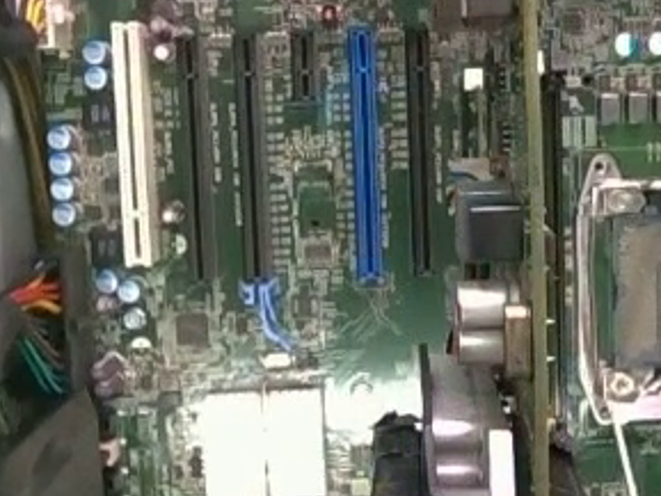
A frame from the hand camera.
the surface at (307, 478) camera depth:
34.7 cm
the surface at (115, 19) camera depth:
32.8 cm
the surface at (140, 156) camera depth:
32.3 cm
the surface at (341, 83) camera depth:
32.6 cm
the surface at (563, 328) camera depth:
33.5 cm
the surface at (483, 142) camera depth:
32.6 cm
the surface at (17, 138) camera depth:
33.0 cm
